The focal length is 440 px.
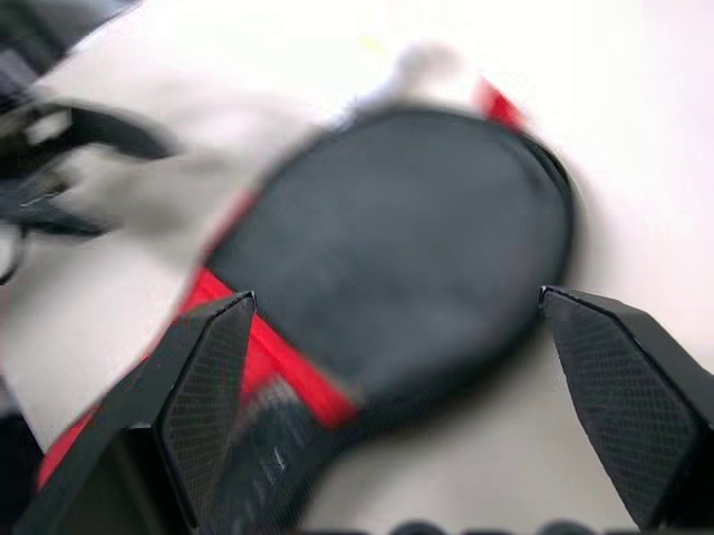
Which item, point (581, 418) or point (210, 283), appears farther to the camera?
point (210, 283)

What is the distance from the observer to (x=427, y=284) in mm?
190

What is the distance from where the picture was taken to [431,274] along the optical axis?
0.631 ft

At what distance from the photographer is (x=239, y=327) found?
0.09m

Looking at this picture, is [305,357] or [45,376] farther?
[45,376]

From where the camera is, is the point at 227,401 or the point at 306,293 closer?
the point at 227,401

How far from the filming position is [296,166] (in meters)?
0.27

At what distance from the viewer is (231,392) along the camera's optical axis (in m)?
0.09

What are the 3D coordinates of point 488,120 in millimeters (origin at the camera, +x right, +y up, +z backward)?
(71, 77, -229)

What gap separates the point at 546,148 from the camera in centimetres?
20.5

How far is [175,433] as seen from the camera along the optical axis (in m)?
0.06

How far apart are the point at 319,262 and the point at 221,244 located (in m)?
0.07

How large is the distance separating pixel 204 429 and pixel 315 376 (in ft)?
0.36

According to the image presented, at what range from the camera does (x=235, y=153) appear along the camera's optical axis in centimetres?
31.3

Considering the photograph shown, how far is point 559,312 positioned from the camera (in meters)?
0.10

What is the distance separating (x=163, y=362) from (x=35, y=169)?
0.784 ft

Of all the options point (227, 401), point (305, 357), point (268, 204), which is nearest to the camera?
point (227, 401)

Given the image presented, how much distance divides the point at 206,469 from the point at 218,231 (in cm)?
22.1

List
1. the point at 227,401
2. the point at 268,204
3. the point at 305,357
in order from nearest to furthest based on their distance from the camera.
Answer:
the point at 227,401 → the point at 305,357 → the point at 268,204

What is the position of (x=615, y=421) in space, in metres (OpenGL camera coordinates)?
(0.046, -0.027, -0.076)

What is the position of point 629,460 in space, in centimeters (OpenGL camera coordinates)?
(4.5, -3.2, -7.1)

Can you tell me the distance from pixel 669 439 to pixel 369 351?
0.408 feet

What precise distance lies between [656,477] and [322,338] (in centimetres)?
13.9
